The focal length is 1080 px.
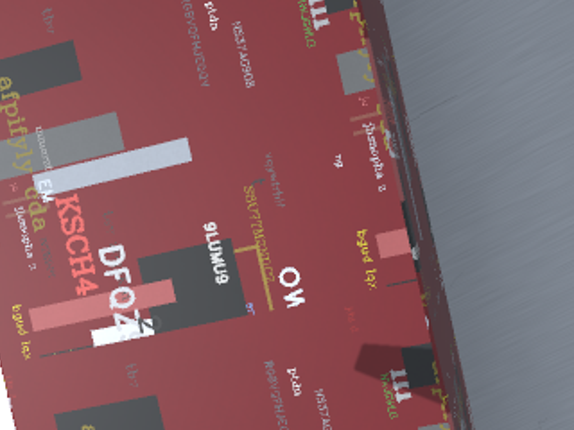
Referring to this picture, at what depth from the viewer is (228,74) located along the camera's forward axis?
0.765 ft

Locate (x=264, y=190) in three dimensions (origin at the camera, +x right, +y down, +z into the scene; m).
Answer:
(-0.005, -0.005, 0.233)

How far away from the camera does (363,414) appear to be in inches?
9.13

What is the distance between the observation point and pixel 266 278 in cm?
23.4

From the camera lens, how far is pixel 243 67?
0.23 meters

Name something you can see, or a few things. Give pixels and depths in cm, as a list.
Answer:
- box [201, 257]: 23.6 cm

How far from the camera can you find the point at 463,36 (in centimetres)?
30.9

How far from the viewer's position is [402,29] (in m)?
0.31

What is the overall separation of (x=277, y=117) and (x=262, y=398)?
6.2 cm

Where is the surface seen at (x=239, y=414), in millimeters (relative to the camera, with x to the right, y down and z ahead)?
(-11, 44, 237)

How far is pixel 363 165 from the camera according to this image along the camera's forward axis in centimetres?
22.9

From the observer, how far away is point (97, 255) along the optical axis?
0.24 metres
